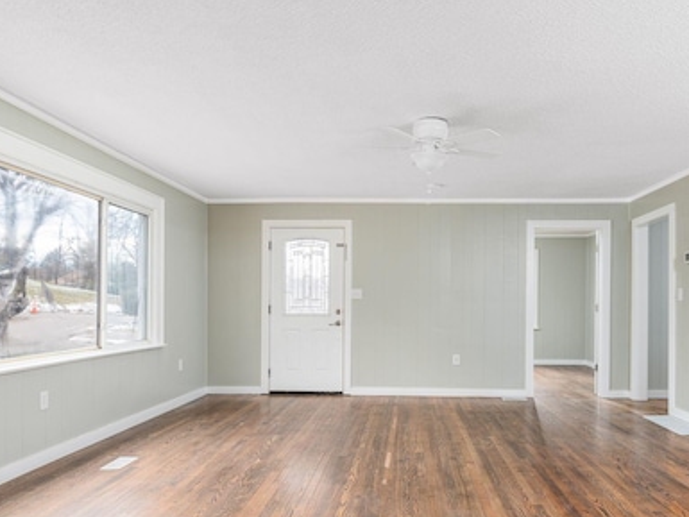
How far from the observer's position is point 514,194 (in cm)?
550

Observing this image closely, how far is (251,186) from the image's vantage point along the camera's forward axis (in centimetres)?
552

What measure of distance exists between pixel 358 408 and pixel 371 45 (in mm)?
3739

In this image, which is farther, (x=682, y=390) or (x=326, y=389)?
(x=326, y=389)

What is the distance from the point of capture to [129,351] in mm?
4477

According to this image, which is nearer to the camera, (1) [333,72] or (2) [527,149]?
(1) [333,72]

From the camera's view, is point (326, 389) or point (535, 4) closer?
point (535, 4)

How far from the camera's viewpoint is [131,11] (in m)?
2.25

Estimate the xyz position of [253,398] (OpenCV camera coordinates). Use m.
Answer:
(-1.05, 1.67, 5.79)

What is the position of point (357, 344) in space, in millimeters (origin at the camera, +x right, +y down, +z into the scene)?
(178, 1064, 5911)

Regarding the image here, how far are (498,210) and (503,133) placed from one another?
2432mm

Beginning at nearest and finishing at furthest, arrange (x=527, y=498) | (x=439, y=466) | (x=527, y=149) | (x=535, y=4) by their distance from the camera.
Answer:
(x=535, y=4), (x=527, y=498), (x=439, y=466), (x=527, y=149)

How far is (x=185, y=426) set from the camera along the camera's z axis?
4449 mm

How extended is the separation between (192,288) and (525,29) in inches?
183

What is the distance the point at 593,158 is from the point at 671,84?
1.46 meters

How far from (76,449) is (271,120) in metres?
2.78

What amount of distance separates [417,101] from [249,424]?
10.4 feet

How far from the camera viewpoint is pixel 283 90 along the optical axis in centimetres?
298

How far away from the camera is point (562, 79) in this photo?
8.77ft

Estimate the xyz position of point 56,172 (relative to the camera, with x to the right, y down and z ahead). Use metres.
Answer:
(-2.00, -0.59, 3.68)

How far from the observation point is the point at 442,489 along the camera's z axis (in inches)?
110

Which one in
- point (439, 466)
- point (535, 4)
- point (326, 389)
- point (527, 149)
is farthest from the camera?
point (326, 389)

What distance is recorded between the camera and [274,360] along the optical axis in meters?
6.02
